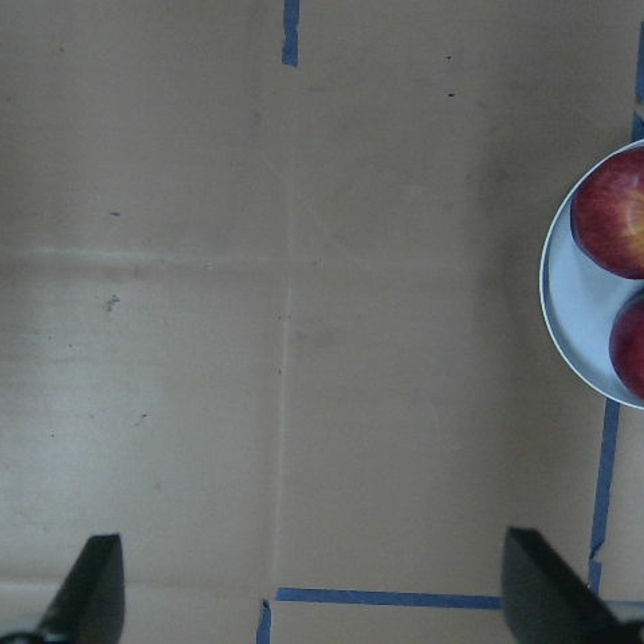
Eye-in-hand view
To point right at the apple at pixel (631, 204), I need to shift 0.194 metres right and 0.105 metres up.
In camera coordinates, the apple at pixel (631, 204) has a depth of 0.350 metres.
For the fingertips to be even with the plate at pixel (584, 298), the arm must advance 0.267 metres.
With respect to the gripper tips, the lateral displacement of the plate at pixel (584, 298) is 0.202 metres right.
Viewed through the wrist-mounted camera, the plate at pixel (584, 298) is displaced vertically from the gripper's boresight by 0.048 metres up.
